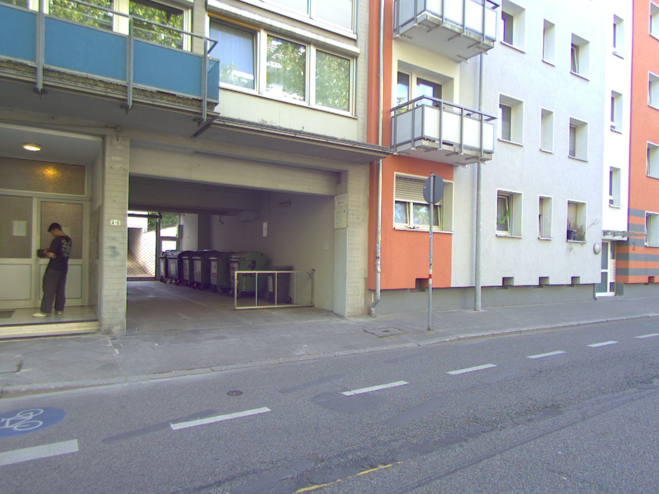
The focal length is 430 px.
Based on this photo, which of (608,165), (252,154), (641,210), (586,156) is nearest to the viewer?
(252,154)

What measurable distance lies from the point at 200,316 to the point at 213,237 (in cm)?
997

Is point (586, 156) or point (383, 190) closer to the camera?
point (383, 190)

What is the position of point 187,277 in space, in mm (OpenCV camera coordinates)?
(-5734, 1183, 16803)

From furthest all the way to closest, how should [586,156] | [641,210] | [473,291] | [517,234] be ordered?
[641,210] → [586,156] → [517,234] → [473,291]

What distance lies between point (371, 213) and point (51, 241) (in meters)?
6.80

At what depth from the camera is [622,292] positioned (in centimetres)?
1793

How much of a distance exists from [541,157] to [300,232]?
834 cm

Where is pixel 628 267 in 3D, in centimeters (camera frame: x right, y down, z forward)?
(1184, 82, 1781)

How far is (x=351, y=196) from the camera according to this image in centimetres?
1020

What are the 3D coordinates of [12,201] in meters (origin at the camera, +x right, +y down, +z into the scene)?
(-6.56, -0.90, 8.38)

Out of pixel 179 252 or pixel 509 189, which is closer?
pixel 509 189

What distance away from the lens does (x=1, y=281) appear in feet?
27.1

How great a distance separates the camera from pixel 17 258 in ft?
27.7

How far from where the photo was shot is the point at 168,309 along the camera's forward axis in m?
9.47

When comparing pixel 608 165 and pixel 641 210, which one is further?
pixel 641 210

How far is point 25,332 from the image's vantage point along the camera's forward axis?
22.0 feet

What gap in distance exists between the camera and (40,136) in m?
7.22

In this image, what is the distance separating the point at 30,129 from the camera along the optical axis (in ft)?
22.4

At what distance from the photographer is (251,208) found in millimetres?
14793

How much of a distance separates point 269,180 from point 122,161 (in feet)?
10.5

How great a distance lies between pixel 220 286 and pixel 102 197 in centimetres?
752

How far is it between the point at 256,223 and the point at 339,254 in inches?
205
